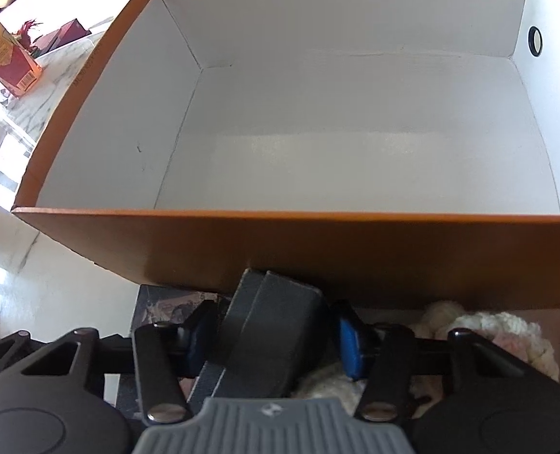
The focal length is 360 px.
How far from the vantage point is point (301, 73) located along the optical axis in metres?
0.28

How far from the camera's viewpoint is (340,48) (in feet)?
0.87

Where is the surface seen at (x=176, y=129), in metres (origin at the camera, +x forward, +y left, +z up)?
(0.282, 0.085, 0.080)

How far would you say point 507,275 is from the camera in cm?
11.4

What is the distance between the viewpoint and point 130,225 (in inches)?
5.00

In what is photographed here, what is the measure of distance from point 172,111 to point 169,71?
0.03m

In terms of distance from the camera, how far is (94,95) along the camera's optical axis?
189 millimetres

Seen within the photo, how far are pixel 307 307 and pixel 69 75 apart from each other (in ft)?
1.56

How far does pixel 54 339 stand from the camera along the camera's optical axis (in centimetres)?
23.7

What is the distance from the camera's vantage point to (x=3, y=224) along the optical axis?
31.2 centimetres

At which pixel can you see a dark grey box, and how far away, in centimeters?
(276, 346), 11.6 centimeters

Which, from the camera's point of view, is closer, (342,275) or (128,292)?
(342,275)

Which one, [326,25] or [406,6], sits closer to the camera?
[406,6]

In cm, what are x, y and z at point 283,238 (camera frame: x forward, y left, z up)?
(10.3, -0.1, -0.3)

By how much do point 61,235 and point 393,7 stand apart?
0.852 feet

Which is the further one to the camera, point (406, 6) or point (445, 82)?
point (445, 82)

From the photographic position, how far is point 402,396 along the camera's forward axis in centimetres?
6.2

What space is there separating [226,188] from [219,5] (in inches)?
5.57
